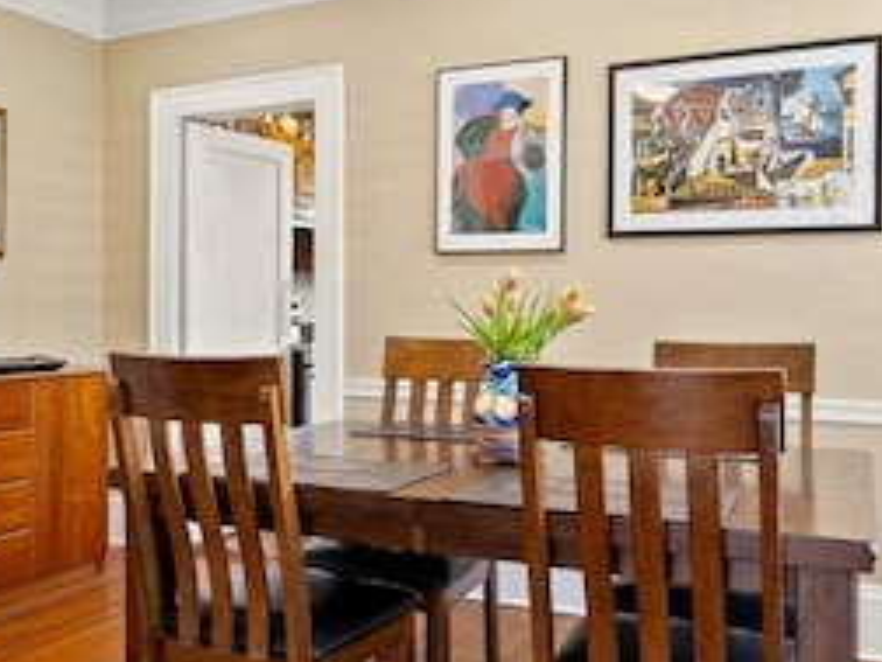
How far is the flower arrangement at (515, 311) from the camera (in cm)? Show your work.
Opposite edges: (478, 346), (580, 283)
True span ≈ 29.4 cm
Apparent span = √((580 - 478)² + (346 - 283)²) = 120 px
Focal length ≈ 990 px
Depth = focal length · true span / apparent span = 990 · 29.4 / 120 = 242.6 cm
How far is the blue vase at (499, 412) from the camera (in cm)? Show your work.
Opposite edges: (496, 360), (496, 464)
True span ≈ 25.2 cm
Apparent span = 464 - 360 = 104 px
Depth = focal length · true span / apparent span = 990 · 25.2 / 104 = 239.9 cm
